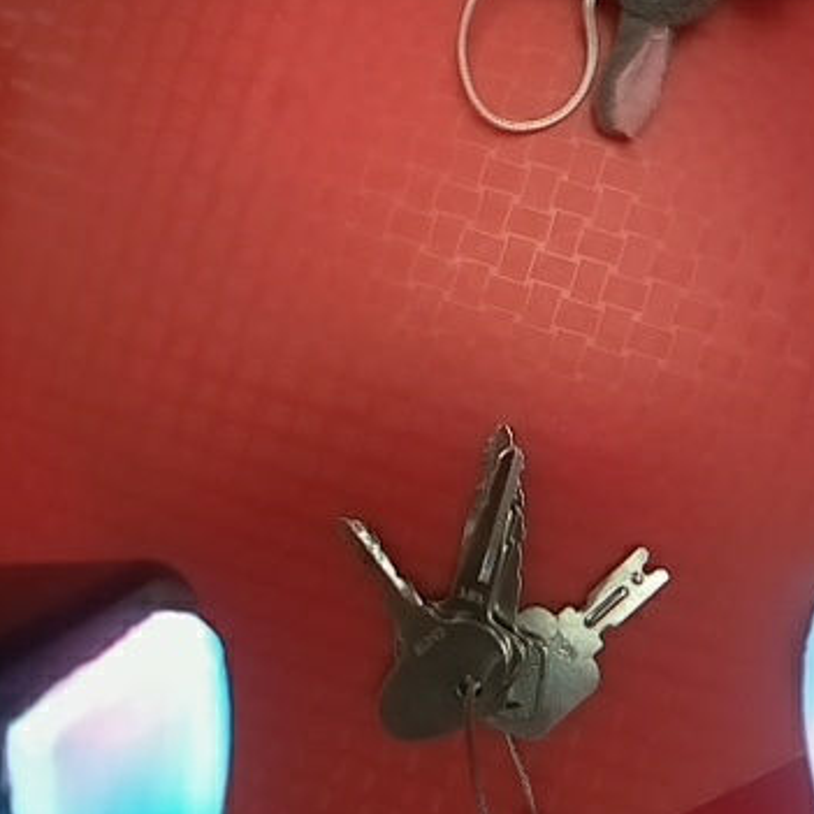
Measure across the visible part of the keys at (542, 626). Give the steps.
Real size: about 6.9 cm
Edge pixels: (394, 736), (648, 549)
Apparent size = sqrt((648 - 394)^2 + (736 - 549)^2) = 315 px
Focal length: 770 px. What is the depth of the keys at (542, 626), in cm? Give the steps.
Depth = focal length * real size / apparent size = 770 * 6.9 / 315 = 16.9 cm
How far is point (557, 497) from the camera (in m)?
0.170
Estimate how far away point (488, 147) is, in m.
0.171
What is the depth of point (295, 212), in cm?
17.3
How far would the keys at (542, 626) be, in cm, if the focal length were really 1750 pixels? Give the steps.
Depth = focal length * real size / apparent size = 1750 * 6.9 / 315 = 38.3 cm
